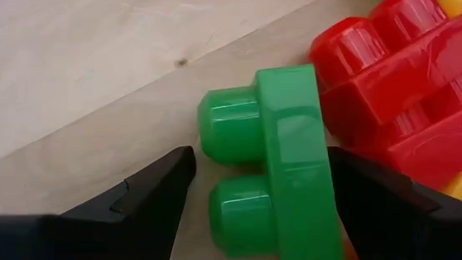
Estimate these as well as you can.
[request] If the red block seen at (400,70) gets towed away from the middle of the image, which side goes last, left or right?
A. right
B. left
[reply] B. left
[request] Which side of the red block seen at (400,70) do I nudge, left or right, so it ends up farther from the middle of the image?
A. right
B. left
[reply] B. left
